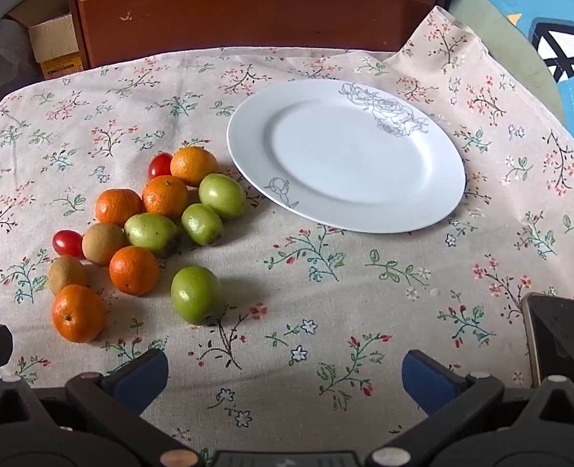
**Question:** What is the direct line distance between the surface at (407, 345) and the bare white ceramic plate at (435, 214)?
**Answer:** 4.1 inches.

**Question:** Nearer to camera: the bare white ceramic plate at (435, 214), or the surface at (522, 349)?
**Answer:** The surface at (522, 349).

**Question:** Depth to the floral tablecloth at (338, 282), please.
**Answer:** 8.6 inches.

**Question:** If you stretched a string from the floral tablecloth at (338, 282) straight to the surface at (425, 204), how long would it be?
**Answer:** 3.8 inches.

